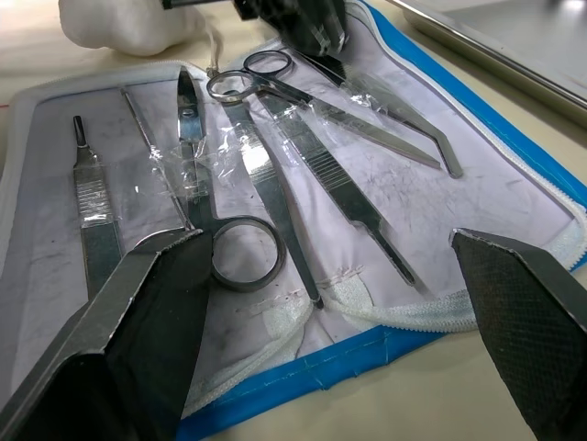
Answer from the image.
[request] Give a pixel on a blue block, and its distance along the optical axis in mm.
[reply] Not visible.
